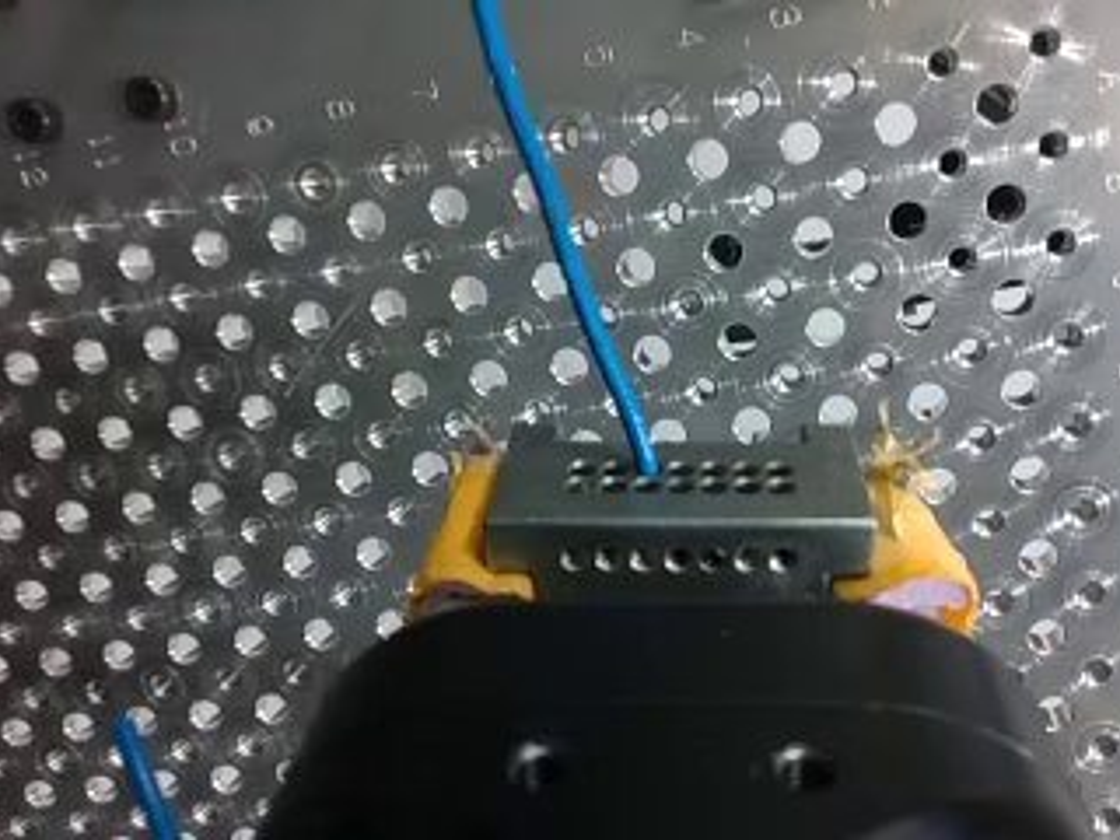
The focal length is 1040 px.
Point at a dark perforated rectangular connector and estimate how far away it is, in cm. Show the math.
Pixel: (743, 526)
Endpoints: (487, 526), (868, 513)
Span in the image = √((868 - 487)² + (526 - 513)²) = 381 px
Physical span ≈ 4.1 cm
Depth = focal length · physical span / span in the image = 1040 · 4.1 / 381 = 11.2 cm
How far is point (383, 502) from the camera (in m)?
0.263
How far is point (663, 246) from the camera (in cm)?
23.6
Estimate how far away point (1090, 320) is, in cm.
22.7
